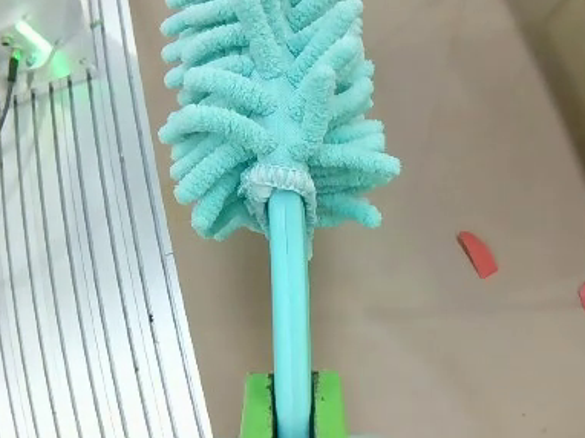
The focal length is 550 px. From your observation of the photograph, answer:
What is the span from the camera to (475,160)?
517 mm

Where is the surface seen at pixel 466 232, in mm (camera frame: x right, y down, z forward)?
(162, 11, 498)

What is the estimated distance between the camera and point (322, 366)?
0.47m

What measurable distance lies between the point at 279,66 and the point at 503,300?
0.40 m

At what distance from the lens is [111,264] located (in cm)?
65.4

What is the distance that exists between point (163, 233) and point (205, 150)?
0.52 meters

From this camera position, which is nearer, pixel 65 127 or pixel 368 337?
pixel 368 337

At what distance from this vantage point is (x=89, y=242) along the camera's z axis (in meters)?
0.66

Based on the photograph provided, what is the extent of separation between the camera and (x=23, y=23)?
2.136 feet

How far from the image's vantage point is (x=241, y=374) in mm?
477

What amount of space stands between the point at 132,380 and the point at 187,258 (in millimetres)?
210

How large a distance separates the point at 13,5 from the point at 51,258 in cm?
34.1

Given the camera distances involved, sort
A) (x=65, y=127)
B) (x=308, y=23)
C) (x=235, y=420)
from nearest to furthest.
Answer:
1. (x=308, y=23)
2. (x=235, y=420)
3. (x=65, y=127)

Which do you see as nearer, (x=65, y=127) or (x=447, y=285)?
(x=447, y=285)

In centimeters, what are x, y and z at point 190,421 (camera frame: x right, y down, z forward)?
(-11.6, 23.3, 59.9)

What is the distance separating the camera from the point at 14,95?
2.326 ft

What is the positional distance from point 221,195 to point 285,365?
56 millimetres

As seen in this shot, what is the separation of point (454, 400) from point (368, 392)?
0.256 feet

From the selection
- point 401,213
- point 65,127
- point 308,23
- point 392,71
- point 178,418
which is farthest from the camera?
point 65,127

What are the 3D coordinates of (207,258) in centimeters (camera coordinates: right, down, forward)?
(-7.9, 3.6, 50.7)

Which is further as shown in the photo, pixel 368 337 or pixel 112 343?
pixel 112 343

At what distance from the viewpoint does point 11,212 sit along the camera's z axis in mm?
678

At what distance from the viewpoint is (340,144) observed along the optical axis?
0.17 meters
